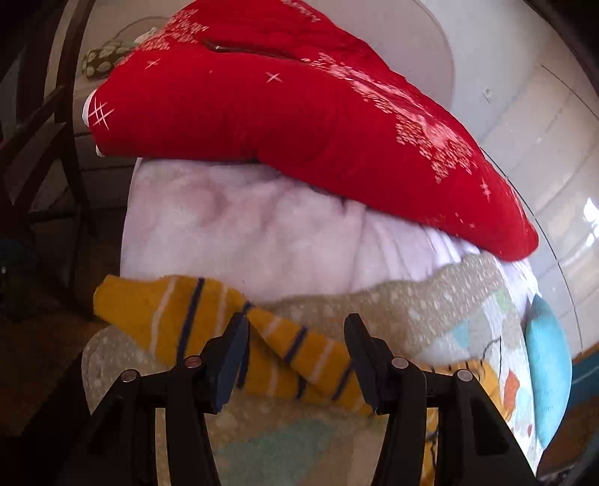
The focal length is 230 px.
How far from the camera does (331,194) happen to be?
0.290 metres

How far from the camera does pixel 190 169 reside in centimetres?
21.3

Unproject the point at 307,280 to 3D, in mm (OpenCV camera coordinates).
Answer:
(11, 21, 201)

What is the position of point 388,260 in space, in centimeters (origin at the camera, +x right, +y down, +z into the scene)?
(11.3, 0.3, 26.4)

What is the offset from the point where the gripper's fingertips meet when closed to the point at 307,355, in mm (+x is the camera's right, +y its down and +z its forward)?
(7, 29, 14)

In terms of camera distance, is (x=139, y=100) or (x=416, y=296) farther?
(x=416, y=296)

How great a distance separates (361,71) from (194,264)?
0.514m

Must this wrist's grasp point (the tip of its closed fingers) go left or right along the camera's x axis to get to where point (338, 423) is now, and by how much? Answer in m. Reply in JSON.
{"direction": "right", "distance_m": 0.031}

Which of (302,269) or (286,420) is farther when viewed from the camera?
(302,269)

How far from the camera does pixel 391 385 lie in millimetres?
65

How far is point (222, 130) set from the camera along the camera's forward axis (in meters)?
0.206

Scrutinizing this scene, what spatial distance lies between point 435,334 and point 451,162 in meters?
0.253

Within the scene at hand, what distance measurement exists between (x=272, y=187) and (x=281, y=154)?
0.136ft

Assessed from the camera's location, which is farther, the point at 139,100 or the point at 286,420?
the point at 139,100

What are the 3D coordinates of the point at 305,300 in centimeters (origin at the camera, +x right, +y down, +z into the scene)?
(0.8, 3.5, 18.8)

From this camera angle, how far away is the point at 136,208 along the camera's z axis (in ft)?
0.604

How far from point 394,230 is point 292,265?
0.599ft

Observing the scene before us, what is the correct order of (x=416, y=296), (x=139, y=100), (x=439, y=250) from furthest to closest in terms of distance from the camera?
(x=439, y=250)
(x=416, y=296)
(x=139, y=100)

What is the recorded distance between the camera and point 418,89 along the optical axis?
0.633 meters

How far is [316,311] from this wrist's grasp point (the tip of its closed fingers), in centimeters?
5.9

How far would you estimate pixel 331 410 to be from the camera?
0.143m

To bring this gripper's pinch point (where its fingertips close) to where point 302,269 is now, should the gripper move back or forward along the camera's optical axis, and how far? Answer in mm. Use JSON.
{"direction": "forward", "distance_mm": 78}

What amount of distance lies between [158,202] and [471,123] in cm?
215.9

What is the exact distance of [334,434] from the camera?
5.25 inches

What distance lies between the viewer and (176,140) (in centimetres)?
20.2

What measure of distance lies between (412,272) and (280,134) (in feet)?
0.753

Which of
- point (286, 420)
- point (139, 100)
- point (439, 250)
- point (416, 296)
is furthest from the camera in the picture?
point (439, 250)
